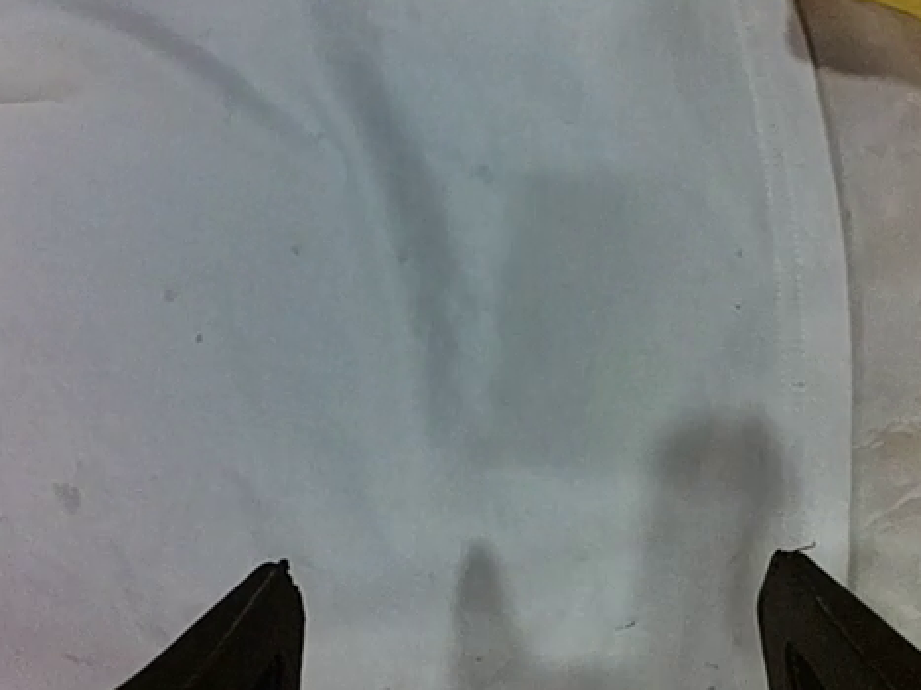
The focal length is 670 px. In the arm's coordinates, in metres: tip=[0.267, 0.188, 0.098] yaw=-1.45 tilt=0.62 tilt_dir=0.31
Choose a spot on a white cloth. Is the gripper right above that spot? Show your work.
White cloth: pixel (365, 223)
Spot straight below the gripper: (572, 498)
Gap right in the picture ≈ -0.060 m
Gap up in the picture ≈ 0.081 m
Picture right, in the arm's axes = (cos(yaw), sin(yaw)) = (cos(-1.45), sin(-1.45)) = (0.121, -0.993)
Picture up, in the arm's axes = (-sin(yaw), cos(yaw)) = (0.993, 0.121)
Move = gap right × picture right + gap up × picture up = -0.060 × (0.121, -0.993) + 0.081 × (0.993, 0.121) = (0.073, 0.069) m
New position = tip + move = (0.267, 0.188) + (0.073, 0.069) = (0.340, 0.257) m
Distance to move = √(0.073² + 0.069²) = 0.100 m
Lined up (within 0.02 m)? 0.100 ≥ 0.02, so no
